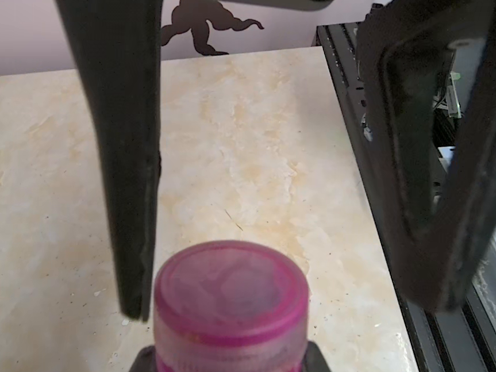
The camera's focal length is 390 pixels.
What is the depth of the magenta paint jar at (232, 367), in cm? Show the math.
Actual span ≈ 2.9 cm
Edge pixels: (157, 367), (300, 367)
Apparent span = 300 - 157 = 143 px
Depth = focal length * actual span / apparent span = 390 * 2.9 / 143 = 7.9 cm
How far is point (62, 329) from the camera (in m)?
0.34
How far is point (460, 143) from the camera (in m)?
0.08
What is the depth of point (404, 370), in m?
0.28
